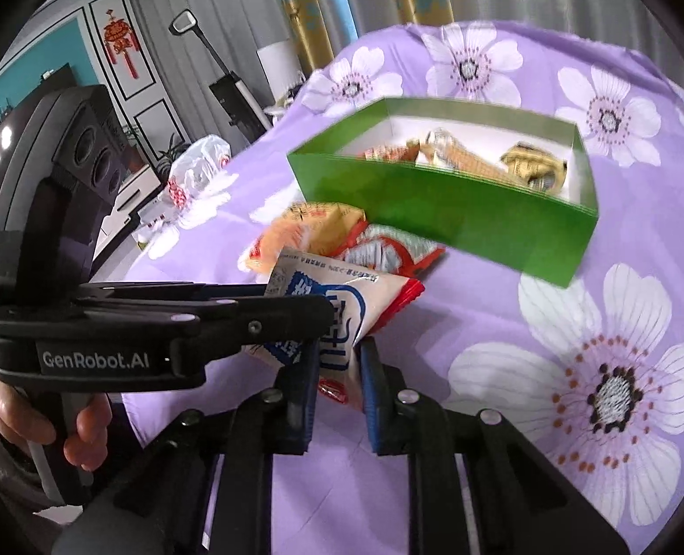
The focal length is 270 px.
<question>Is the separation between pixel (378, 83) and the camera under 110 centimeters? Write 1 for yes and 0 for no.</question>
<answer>1</answer>
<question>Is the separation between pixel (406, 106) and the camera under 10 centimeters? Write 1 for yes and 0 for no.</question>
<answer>0</answer>
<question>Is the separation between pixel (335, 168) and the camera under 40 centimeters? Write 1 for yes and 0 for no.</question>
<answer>1</answer>
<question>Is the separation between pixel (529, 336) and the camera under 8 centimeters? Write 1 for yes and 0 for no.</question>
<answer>0</answer>
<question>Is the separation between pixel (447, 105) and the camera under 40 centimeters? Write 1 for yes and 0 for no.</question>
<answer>1</answer>
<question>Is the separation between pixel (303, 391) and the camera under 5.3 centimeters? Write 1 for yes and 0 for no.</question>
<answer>0</answer>
